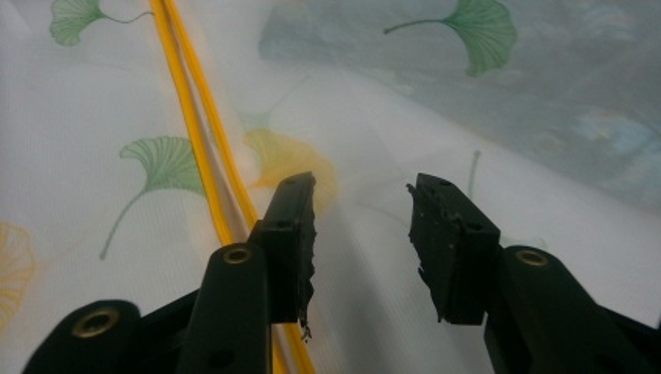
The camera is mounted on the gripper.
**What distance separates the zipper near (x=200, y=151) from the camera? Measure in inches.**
Roughly 6.2 in.

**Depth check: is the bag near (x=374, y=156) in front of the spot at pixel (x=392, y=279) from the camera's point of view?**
No.

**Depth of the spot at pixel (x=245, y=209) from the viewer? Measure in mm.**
Roughly 144 mm.

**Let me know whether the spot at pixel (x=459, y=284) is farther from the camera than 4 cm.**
Yes.

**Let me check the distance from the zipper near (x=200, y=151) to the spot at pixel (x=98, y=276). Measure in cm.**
Roughly 6.5 cm.

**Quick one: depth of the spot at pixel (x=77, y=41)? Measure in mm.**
Roughly 191 mm.

